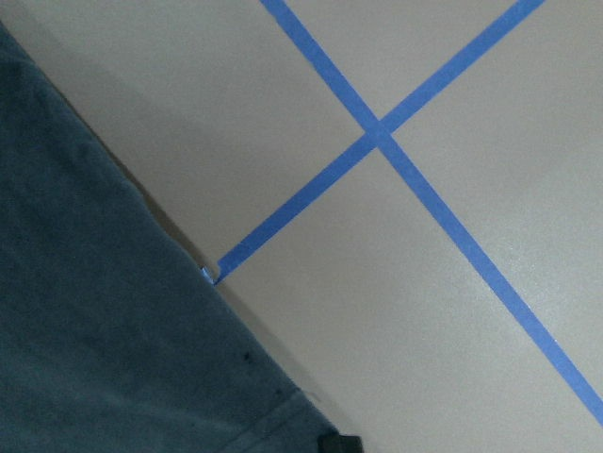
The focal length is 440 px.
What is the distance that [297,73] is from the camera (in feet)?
0.794

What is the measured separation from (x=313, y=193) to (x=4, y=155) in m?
0.163

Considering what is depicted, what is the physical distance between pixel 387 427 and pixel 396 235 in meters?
0.118

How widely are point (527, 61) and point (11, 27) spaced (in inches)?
11.22

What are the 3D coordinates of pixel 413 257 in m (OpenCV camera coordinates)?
(0.065, 0.019, 0.255)

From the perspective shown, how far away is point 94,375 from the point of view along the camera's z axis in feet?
0.728

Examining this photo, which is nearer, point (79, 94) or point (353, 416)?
point (79, 94)

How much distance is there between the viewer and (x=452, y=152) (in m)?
0.249

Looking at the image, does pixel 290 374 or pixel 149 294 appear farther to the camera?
pixel 290 374

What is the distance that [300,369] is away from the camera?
10.32 inches

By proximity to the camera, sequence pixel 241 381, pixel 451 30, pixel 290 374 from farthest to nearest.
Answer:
pixel 290 374 > pixel 451 30 > pixel 241 381

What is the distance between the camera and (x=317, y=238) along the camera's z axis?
0.253 m

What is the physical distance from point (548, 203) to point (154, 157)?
0.228 m

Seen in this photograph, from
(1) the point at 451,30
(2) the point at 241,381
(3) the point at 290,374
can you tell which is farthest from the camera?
(3) the point at 290,374

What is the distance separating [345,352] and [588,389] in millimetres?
153

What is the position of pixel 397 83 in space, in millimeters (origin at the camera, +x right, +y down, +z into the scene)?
(53, -79, 244)

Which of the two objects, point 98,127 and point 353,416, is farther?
point 353,416

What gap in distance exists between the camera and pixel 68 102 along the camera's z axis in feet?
0.791

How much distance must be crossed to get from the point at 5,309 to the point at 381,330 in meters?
0.204

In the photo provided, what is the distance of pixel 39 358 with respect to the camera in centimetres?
22.2

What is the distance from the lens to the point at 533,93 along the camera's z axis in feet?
0.806

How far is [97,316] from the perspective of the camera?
22.3cm

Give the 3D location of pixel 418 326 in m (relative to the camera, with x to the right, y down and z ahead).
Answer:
(0.069, 0.060, 0.260)
